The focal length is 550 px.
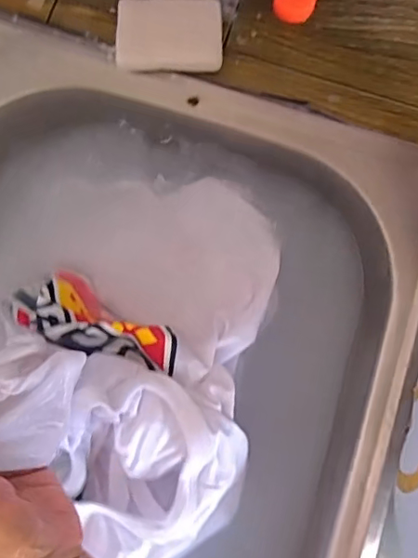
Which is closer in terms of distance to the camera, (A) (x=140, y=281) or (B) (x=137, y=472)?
(B) (x=137, y=472)

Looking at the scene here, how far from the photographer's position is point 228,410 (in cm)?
39.5

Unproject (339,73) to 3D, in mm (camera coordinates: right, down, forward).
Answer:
(100, -158, 420)

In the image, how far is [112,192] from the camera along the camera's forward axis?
18.31 inches

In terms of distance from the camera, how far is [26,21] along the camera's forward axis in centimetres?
41.0

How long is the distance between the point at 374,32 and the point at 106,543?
432 millimetres

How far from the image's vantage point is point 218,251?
44.8 centimetres

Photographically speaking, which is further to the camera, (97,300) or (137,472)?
(97,300)

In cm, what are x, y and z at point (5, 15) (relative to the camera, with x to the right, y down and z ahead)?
(-16.0, -20.6, 40.8)

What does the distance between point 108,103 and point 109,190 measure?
7.4 cm

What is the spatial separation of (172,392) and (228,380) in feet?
0.147

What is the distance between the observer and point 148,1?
1.319ft

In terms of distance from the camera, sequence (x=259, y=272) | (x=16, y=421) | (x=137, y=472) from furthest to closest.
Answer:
(x=259, y=272)
(x=137, y=472)
(x=16, y=421)

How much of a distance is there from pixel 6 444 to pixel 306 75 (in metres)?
0.334

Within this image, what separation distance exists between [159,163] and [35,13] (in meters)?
0.154

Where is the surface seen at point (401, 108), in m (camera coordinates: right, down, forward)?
(0.146, -0.130, 0.420)

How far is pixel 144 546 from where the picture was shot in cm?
39.6

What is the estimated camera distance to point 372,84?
0.421 m

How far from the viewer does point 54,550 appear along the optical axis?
12.07 inches

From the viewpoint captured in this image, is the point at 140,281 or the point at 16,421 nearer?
the point at 16,421

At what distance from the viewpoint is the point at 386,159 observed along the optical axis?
410mm

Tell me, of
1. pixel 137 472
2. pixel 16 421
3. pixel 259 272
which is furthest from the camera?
pixel 259 272

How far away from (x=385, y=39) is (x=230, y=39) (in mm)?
121
